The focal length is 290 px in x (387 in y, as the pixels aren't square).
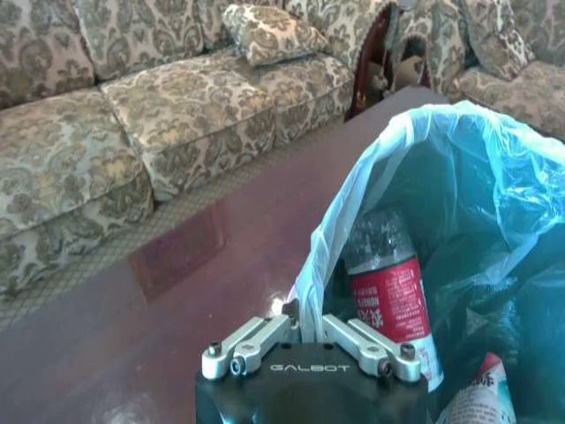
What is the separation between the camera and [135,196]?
95.5cm

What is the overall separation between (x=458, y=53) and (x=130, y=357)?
167.3cm

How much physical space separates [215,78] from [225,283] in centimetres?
90.8

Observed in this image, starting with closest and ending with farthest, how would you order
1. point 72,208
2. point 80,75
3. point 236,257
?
1. point 236,257
2. point 72,208
3. point 80,75

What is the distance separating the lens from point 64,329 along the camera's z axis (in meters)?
0.522

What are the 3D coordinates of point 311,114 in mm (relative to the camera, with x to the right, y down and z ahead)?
(119, -347, 1342)

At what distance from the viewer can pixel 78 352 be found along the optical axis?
49.7cm

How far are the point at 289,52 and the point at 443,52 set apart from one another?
30.99 inches

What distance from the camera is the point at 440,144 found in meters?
0.240

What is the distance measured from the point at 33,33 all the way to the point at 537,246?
1.550 metres

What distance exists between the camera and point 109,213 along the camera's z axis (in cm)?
91.3

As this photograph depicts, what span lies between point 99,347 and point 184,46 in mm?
1248

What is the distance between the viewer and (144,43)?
1322 millimetres

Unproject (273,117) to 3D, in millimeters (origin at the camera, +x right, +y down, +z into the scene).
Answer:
(-53, -306, 1215)

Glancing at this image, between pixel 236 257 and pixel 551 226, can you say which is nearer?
pixel 551 226

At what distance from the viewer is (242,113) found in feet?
3.691

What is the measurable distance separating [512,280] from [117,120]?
121.7 centimetres

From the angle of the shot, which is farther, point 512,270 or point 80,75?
point 80,75

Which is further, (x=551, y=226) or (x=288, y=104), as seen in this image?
(x=288, y=104)

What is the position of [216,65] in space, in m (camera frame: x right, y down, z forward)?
(-0.333, -0.534, 1.384)

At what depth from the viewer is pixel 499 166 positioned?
0.232 m

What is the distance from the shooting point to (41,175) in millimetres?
843

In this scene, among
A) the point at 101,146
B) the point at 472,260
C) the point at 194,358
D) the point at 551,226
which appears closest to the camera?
the point at 551,226
